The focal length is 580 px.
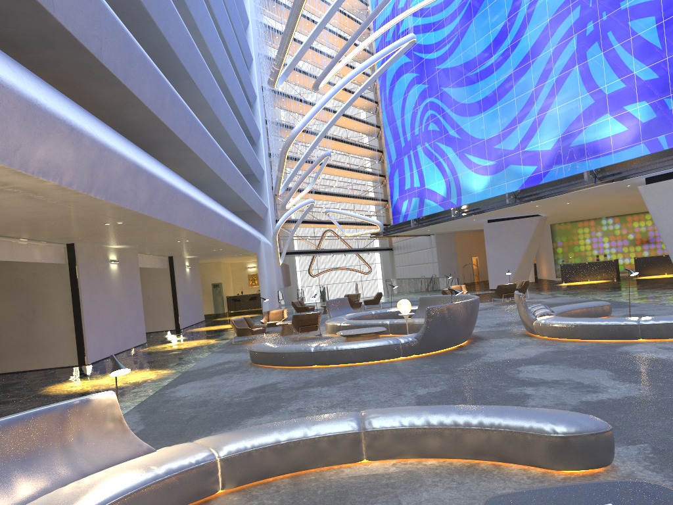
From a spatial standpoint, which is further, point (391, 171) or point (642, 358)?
point (391, 171)

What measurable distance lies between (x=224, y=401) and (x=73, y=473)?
4570mm

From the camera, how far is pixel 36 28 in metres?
10.4

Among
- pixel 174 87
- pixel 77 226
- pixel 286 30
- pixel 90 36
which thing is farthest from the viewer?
pixel 174 87

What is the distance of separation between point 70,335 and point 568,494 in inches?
614

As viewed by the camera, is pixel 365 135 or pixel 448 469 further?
pixel 365 135

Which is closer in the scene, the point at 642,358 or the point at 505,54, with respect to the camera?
the point at 642,358

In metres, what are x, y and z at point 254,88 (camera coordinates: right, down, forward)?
(-5.59, -12.56, 39.79)

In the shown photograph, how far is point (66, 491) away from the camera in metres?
4.30

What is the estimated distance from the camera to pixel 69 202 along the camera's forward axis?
9686 millimetres

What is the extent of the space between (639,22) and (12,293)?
2261 centimetres

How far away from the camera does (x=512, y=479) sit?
4.78 metres

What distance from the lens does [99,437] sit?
4998 mm

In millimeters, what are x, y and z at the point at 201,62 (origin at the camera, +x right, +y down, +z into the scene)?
(-4430, -6872, 19105)

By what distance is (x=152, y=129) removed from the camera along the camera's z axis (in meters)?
17.6

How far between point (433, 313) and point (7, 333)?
1206 centimetres

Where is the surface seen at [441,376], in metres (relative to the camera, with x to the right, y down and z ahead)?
(1.71, 1.69, 9.46)

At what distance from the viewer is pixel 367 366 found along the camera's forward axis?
1118cm

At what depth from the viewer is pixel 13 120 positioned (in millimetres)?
6585

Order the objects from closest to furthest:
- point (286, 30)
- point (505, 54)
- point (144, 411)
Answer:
point (144, 411) → point (286, 30) → point (505, 54)

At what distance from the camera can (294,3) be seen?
1608 centimetres

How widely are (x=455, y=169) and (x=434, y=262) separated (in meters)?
15.3

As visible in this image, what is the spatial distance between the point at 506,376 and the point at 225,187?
74.2 feet
